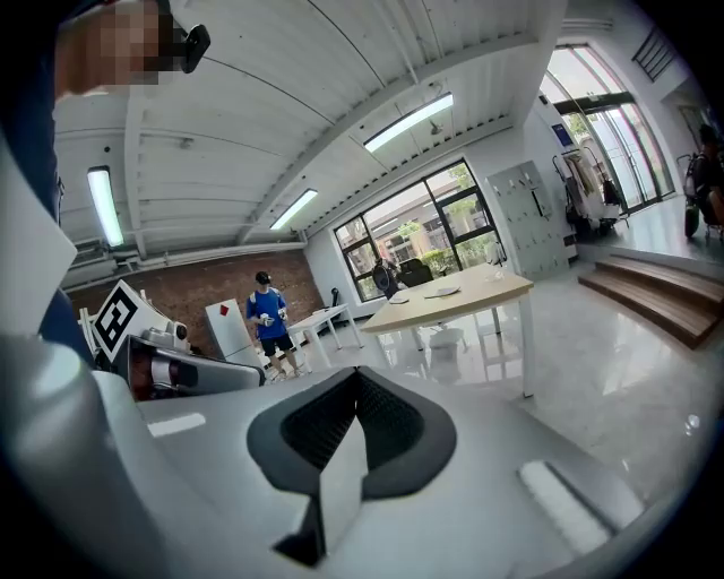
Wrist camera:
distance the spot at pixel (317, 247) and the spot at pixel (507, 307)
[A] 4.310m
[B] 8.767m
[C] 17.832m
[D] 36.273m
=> A
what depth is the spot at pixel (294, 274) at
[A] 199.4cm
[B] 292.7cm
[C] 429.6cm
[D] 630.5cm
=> C
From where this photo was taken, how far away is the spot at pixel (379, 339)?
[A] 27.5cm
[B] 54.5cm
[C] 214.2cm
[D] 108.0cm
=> D
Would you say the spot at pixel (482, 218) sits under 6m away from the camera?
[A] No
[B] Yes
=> B
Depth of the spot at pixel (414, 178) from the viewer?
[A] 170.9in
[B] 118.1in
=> B
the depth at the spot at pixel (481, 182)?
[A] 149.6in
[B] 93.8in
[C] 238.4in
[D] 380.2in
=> B
